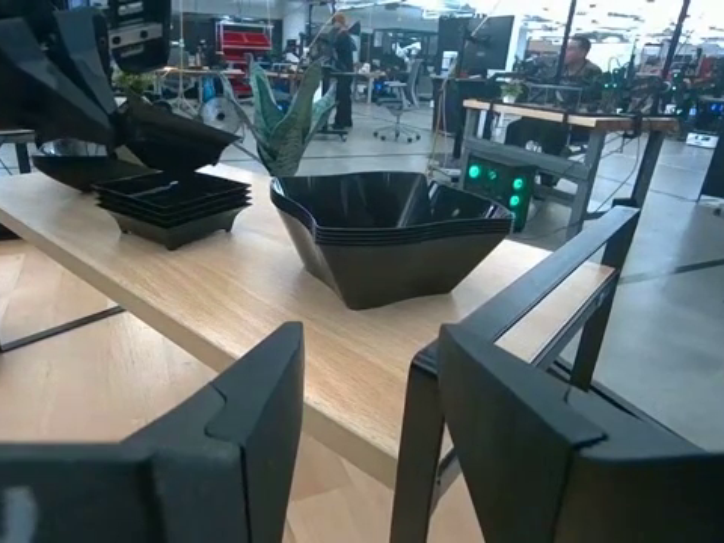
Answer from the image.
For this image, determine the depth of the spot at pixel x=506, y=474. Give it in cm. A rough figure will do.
8cm

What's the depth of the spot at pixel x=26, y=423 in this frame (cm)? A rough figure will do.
30cm

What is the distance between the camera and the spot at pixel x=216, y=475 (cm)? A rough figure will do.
5cm

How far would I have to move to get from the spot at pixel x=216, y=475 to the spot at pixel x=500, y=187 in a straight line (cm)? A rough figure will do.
354cm

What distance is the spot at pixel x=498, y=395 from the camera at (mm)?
78mm

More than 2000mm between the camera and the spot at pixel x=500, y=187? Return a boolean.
True

